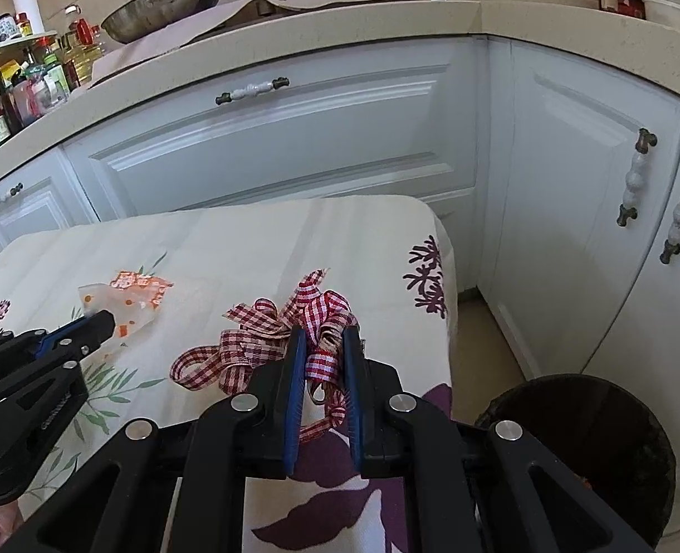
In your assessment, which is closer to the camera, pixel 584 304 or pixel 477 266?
pixel 584 304

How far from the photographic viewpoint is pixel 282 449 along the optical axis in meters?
0.07

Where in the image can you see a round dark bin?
(597, 450)

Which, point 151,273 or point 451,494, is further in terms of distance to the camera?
point 151,273

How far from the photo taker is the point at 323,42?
0.43 m

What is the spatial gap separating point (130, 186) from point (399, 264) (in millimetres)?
560

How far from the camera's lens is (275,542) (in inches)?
4.68

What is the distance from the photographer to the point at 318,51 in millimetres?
453

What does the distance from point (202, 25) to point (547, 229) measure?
691 millimetres

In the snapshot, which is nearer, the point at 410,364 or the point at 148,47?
the point at 410,364

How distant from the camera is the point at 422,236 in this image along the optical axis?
263mm

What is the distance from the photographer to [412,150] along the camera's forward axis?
605 millimetres

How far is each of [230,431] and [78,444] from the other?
0.629ft

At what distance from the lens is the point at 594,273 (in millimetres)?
400

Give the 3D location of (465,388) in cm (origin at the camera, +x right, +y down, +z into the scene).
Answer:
(30.4, 27.4, 76.6)

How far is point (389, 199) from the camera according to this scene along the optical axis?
0.31 metres

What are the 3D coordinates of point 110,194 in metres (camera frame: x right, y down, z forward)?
(-0.451, -0.155, 0.553)

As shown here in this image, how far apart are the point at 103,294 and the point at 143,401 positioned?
0.239ft
